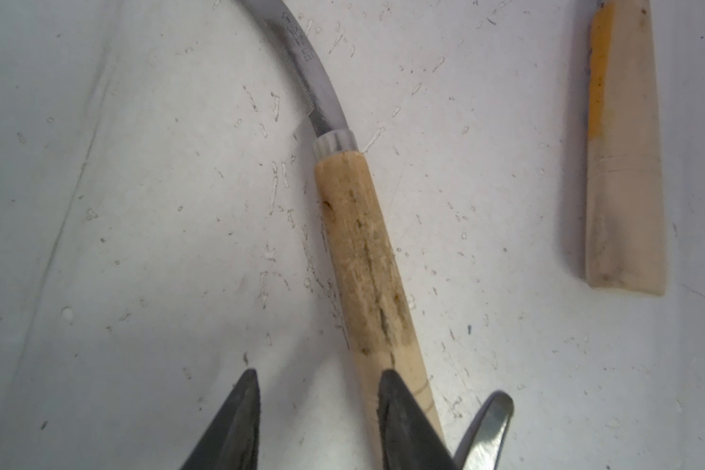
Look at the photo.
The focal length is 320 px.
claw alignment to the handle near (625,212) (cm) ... right 12, then up 3
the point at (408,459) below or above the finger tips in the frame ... below
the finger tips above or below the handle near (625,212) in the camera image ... below
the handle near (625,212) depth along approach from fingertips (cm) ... 5
